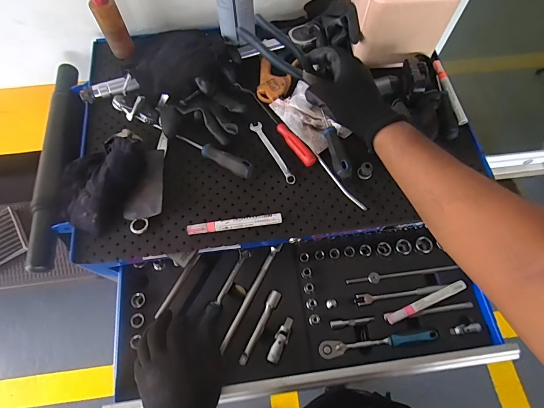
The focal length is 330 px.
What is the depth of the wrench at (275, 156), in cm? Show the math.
Edges: (251, 122), (294, 184)
True size across the view ≈ 12.7 cm
Size in pixels = √((294 - 251)² + (184 - 122)²) = 75 px
Distance from the camera = focal length · true size / size in pixels = 330 · 12.7 / 75 = 55.9 cm
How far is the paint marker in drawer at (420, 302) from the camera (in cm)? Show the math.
Edges: (385, 320), (465, 284)
True size across the view ≈ 14.2 cm
Size in pixels = √((465 - 385)² + (320 - 284)²) = 88 px
Distance from the camera = focal length · true size / size in pixels = 330 · 14.2 / 88 = 53.2 cm
